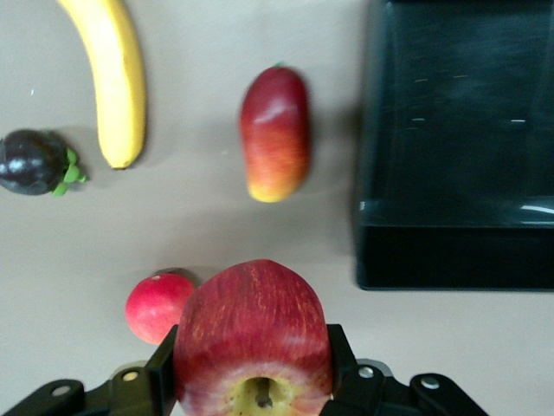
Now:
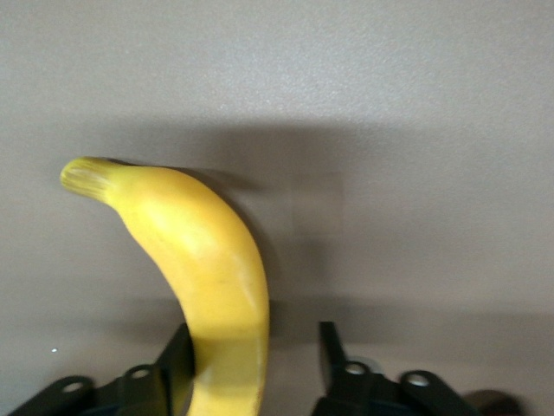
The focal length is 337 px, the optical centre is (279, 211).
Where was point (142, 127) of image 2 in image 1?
out of view
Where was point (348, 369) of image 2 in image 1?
on the gripper
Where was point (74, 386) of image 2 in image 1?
on the gripper
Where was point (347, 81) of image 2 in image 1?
out of view
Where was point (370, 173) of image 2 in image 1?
out of view
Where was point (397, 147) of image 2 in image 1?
out of view
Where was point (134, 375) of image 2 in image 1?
on the gripper
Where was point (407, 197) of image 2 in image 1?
out of view
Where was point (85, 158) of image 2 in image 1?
out of view
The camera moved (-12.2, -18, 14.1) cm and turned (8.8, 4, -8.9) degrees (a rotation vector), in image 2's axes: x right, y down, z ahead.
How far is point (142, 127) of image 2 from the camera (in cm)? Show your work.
In image 1: out of view, so can't triangulate
Depth by eye: about 14.4 cm
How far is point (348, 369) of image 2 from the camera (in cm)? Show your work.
In image 1: it moves with the camera, so can't triangulate
Depth by eye: about 11.3 cm
